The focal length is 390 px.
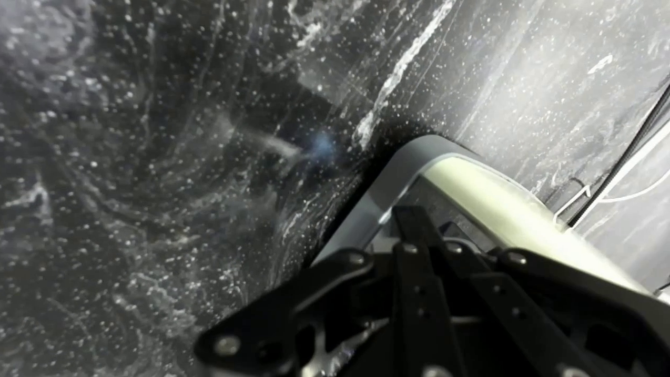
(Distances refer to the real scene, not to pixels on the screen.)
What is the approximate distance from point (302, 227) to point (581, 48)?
216mm

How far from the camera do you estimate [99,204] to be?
14.7cm

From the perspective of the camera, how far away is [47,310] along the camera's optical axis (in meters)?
0.16

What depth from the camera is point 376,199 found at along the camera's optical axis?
206 mm

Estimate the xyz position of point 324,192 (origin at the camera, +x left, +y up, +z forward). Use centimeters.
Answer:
(0.6, -0.2, 20.7)

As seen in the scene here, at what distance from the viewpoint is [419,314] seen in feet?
0.29

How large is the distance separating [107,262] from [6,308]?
1.50 inches

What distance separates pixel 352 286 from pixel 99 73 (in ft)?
0.34

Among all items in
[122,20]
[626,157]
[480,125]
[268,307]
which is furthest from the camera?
[626,157]

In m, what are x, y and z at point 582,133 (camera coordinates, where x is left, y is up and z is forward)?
(-0.211, 0.047, 0.328)

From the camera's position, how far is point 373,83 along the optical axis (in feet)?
0.59

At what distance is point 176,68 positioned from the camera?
5.26 inches

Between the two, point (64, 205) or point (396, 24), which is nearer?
point (64, 205)

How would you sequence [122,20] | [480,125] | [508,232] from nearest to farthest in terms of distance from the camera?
1. [122,20]
2. [508,232]
3. [480,125]

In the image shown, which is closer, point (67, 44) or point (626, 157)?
point (67, 44)

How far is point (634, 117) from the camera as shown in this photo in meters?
0.36

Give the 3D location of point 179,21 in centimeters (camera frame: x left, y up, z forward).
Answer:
(5.0, 5.4, 12.6)

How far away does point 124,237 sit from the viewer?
161 millimetres

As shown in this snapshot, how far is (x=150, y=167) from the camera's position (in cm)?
14.9

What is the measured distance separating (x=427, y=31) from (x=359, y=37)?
0.04 meters

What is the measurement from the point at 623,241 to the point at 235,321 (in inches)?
29.55

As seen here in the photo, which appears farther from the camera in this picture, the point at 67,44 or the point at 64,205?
the point at 64,205

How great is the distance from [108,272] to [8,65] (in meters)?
0.09
